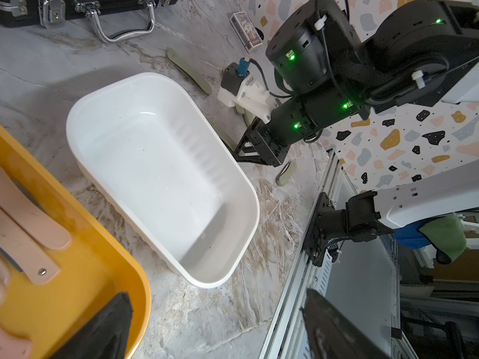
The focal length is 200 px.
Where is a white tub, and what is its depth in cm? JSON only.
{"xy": [251, 192], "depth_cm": 30.8}
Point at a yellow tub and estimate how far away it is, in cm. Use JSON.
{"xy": [133, 280], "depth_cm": 19.7}
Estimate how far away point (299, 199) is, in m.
0.504
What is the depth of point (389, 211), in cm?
38.2
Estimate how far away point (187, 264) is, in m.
0.277
